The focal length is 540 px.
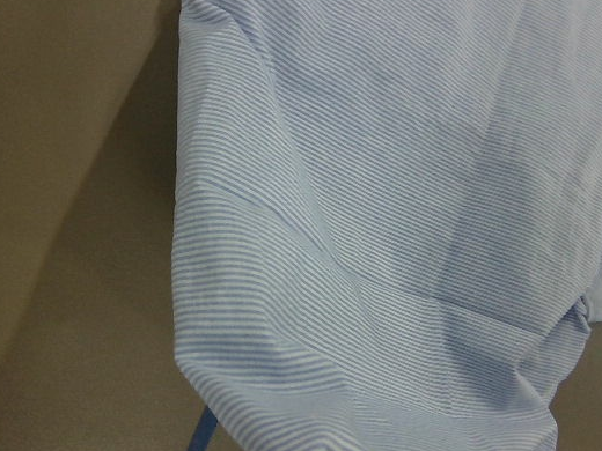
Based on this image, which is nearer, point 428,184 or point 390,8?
point 390,8

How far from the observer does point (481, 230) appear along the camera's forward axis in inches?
12.77

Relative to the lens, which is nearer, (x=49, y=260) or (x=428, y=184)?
(x=49, y=260)

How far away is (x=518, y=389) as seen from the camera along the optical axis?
1.093 feet

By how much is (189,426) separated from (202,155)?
0.15 m

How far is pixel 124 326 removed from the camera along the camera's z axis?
0.824ft

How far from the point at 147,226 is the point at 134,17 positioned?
0.314ft

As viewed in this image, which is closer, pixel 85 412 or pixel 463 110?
pixel 85 412

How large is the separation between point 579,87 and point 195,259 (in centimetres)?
29.4

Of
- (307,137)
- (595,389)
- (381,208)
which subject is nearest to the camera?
(307,137)

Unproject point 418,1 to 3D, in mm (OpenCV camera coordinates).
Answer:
(65, -124, 298)

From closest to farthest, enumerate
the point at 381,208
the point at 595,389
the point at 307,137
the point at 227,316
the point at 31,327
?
the point at 227,316 → the point at 31,327 → the point at 307,137 → the point at 381,208 → the point at 595,389

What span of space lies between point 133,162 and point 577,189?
280 mm

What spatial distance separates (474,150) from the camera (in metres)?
0.32

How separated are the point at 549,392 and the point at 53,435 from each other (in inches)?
12.33

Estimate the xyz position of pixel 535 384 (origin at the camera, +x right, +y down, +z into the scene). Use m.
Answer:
(0.155, 0.106, 0.364)

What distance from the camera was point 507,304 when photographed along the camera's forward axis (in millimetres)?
329

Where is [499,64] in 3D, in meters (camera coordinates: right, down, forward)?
(0.120, -0.098, 0.329)

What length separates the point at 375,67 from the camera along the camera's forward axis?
0.29 meters

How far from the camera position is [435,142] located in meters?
0.31

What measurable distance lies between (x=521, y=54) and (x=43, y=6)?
0.27 m

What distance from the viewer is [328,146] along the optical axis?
0.907 feet

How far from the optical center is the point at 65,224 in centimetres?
23.5
